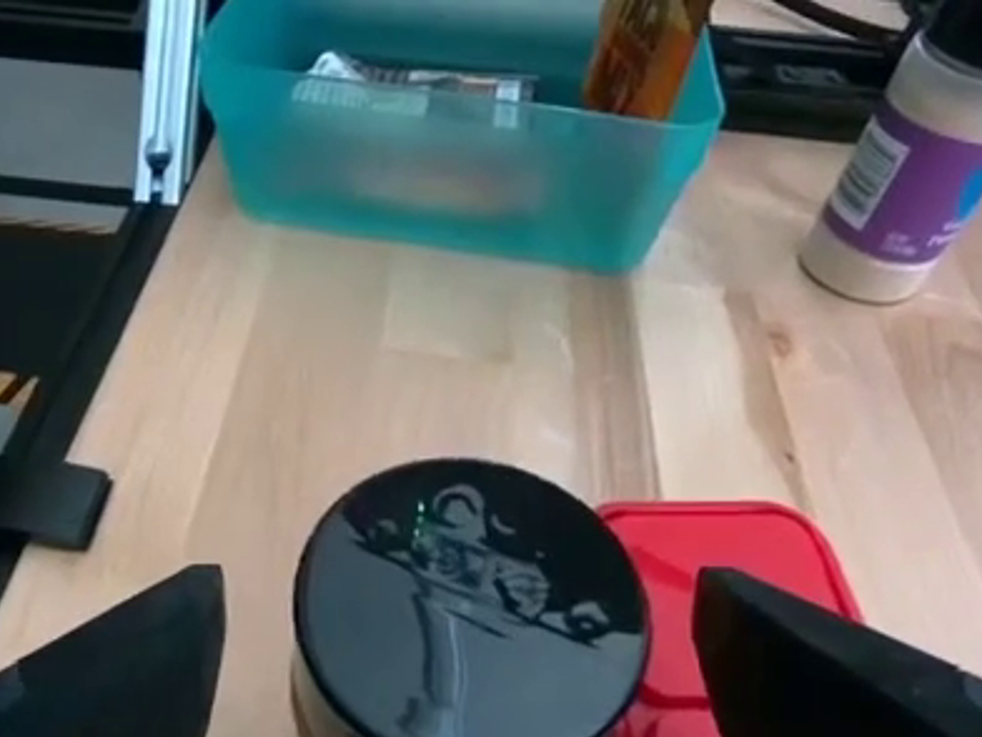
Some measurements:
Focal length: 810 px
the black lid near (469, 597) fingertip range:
1.0 cm
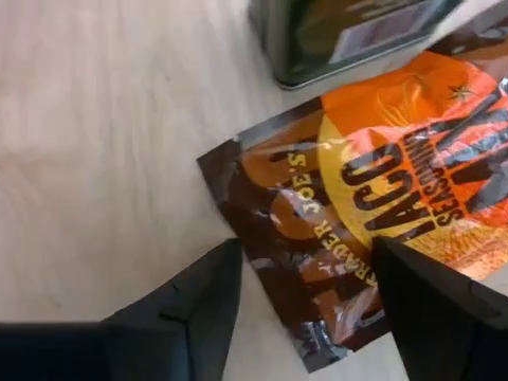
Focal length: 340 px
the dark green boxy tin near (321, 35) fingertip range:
6.3 cm
